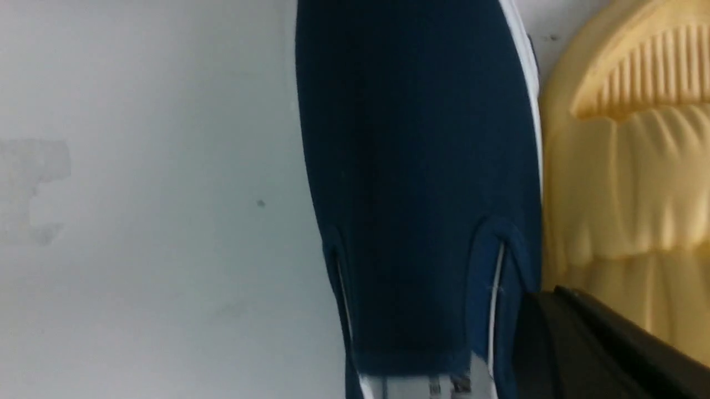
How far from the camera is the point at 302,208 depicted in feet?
0.739

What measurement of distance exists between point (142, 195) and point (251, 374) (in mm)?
95

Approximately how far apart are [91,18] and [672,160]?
0.241 meters

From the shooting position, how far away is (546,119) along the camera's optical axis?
0.687 ft

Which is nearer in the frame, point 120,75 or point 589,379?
point 589,379

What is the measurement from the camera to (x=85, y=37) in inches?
8.76

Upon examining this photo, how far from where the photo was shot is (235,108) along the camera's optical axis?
223 millimetres

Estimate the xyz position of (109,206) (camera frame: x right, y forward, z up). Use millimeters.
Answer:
(-112, 228, 0)

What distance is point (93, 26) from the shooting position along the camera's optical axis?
22.2 cm

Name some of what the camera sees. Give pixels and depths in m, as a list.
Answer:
- ribbed yellow slide [627,183]: 0.181 m

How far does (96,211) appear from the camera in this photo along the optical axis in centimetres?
22.8

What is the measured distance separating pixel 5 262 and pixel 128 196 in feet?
0.215

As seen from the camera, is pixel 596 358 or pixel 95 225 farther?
pixel 95 225

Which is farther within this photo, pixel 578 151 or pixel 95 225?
pixel 95 225

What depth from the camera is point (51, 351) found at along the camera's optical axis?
232mm

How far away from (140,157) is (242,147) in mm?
46

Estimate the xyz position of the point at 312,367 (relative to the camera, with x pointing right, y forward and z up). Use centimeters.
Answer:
(-2.1, 22.9, -7.4)

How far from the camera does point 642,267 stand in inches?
6.93
